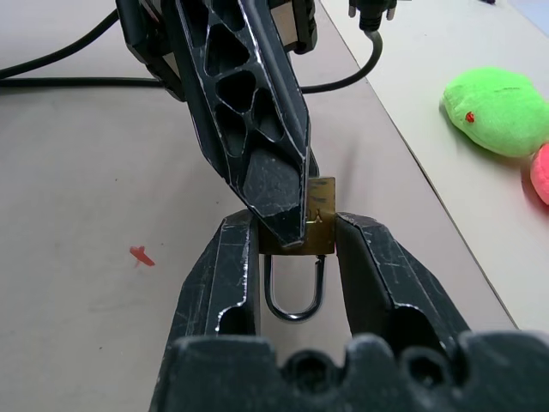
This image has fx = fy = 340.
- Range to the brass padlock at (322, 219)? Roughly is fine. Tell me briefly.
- I'd say 94 millimeters.
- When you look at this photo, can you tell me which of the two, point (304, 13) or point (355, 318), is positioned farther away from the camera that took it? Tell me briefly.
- That's point (304, 13).
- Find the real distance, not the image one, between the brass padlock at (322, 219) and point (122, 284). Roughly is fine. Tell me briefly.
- Estimated: 124 millimeters.
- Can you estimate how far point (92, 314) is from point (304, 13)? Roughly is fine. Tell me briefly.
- Roughly 162 millimeters in a straight line.
